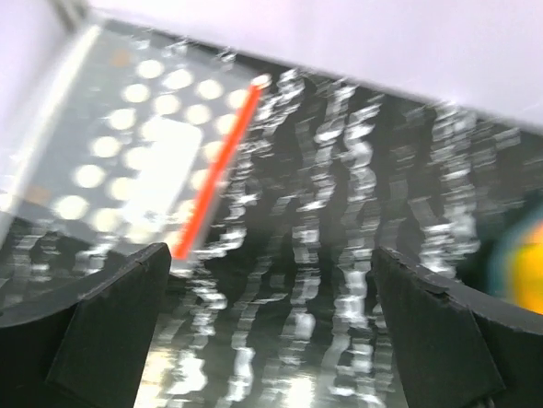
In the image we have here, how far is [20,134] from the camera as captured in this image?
0.426 metres

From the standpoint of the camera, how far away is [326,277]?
412 mm

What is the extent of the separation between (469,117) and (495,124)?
0.040 m

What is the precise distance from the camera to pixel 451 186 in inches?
18.44

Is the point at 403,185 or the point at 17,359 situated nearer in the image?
the point at 17,359

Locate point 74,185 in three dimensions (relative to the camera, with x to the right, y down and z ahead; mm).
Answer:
(-227, -21, 412)

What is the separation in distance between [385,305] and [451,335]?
0.049 meters

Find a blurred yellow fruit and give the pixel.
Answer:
(541, 261)

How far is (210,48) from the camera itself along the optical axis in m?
0.497

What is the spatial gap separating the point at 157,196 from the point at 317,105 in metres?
0.240

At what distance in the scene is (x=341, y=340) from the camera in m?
0.392

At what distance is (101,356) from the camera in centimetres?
9.0

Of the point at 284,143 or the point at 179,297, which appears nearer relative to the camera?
the point at 179,297

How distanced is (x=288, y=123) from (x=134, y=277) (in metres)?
0.388

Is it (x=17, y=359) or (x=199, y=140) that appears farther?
(x=199, y=140)

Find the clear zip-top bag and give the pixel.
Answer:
(137, 159)

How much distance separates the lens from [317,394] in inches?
14.62

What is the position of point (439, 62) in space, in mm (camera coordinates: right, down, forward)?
(213, -180, 451)

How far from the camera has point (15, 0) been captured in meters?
0.392
